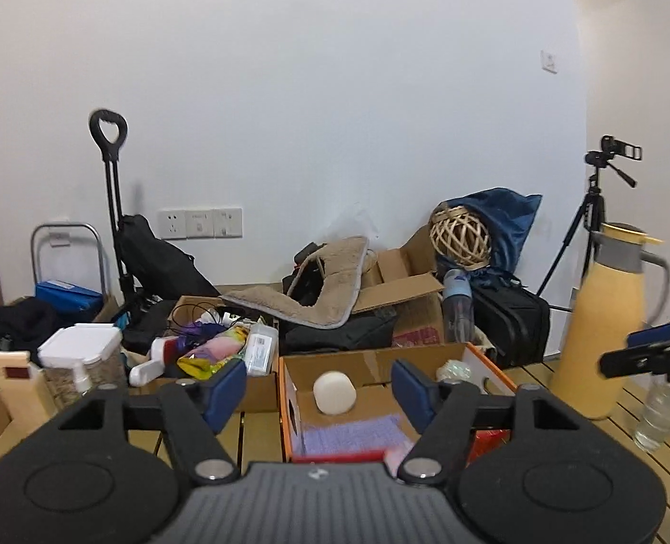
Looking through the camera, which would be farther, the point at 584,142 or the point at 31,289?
the point at 584,142

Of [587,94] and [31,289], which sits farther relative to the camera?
[587,94]

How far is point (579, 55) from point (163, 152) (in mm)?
1713

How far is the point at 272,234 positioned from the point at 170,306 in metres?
0.412

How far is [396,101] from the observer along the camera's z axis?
3.328 ft

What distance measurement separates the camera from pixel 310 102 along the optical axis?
38.20 inches

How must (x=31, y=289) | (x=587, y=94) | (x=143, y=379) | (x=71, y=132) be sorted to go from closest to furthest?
1. (x=143, y=379)
2. (x=71, y=132)
3. (x=31, y=289)
4. (x=587, y=94)

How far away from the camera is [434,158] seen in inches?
42.49

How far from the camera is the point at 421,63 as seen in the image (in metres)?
0.995

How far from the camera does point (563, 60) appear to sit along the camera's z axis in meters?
1.070

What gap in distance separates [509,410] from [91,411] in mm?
115

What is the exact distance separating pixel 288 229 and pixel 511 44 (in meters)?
1.100

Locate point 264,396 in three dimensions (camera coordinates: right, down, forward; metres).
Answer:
(-0.103, 0.184, 0.495)

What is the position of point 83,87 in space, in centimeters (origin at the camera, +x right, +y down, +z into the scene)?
(-78.4, -59.3, 80.2)

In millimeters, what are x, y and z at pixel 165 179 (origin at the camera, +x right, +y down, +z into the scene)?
(-500, -278, 948)

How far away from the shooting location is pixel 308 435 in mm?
441

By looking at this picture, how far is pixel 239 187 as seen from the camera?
3.275 feet

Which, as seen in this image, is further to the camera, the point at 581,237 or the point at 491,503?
the point at 581,237

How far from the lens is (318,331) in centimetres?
63.2

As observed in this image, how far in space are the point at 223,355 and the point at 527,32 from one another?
4.974ft

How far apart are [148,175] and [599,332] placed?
45.22 inches

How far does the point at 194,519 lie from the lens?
0.140 feet

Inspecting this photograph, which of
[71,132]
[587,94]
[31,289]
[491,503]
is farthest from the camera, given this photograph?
[587,94]
